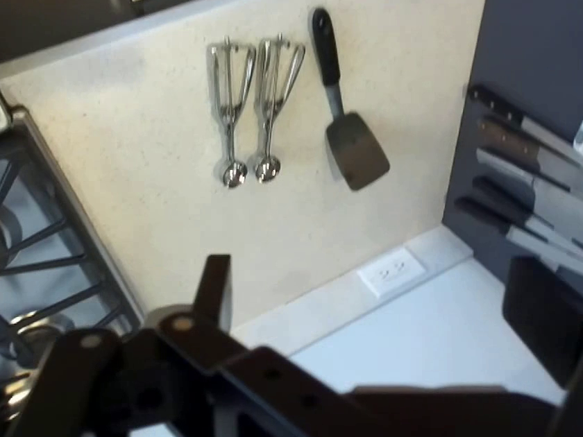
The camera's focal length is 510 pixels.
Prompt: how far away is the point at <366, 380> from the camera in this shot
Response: 0.983 metres.

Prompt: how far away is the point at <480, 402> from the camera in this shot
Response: 0.096 metres.

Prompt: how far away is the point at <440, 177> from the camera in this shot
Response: 1.080 metres.

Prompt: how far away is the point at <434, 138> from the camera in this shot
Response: 0.974 metres.

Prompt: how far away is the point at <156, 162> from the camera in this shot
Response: 0.658 metres.

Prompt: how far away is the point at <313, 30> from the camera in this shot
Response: 0.656 metres.

